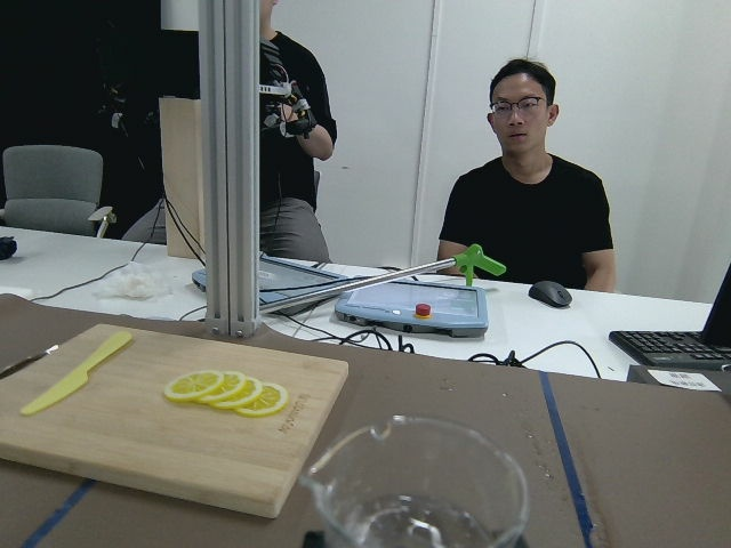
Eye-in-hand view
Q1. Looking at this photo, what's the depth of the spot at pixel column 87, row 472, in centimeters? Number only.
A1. 42.8

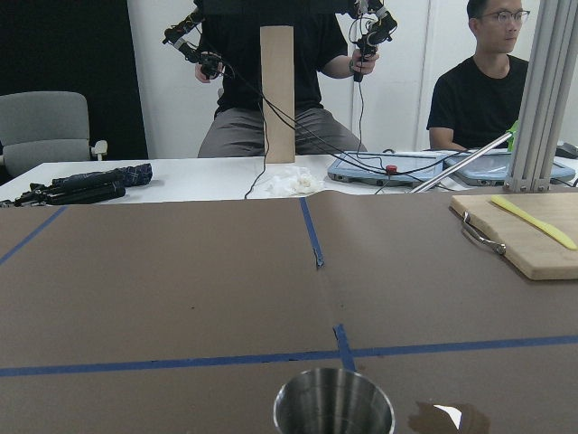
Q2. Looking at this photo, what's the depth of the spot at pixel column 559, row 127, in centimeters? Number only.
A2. 68.9

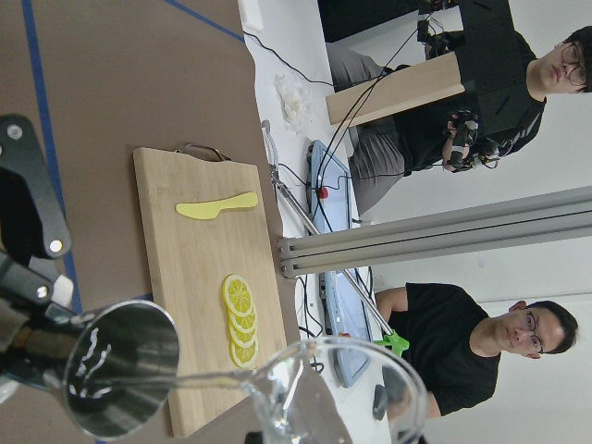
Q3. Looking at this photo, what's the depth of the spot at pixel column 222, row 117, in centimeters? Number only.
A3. 66.9

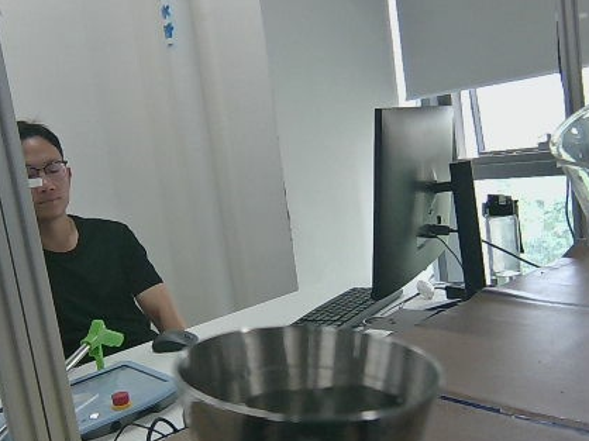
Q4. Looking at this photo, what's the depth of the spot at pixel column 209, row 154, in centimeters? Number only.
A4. 279.1

